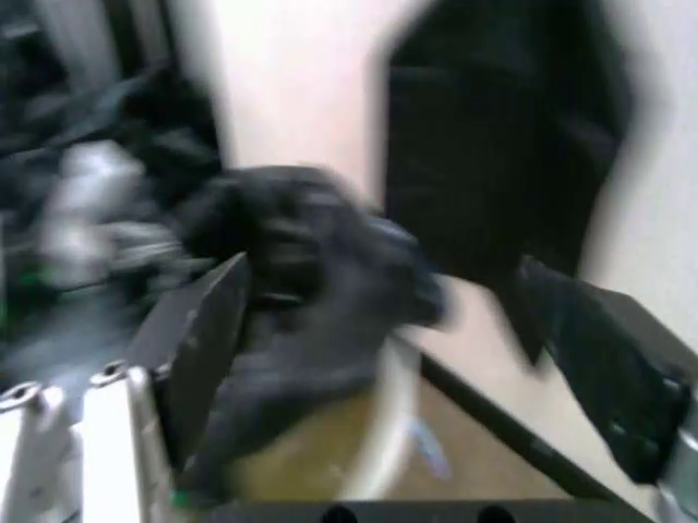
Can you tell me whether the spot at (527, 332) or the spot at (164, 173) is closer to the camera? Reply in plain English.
The nearer to the camera, of the spot at (527, 332) and the spot at (164, 173), is the spot at (527, 332).
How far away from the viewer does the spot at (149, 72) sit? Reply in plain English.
By my estimate, the spot at (149, 72) is 0.938 m from the camera.
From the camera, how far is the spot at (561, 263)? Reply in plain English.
From the lens, the spot at (561, 263) is about 0.353 m away.
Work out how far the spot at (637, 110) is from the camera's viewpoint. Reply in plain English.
The image puts the spot at (637, 110) at a depth of 0.274 m.
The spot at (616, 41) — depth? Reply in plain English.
Seen from the camera, the spot at (616, 41) lies at a depth of 0.279 m.
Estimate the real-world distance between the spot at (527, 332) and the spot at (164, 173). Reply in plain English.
The vector from the spot at (527, 332) to the spot at (164, 173) has a length of 0.764 m.
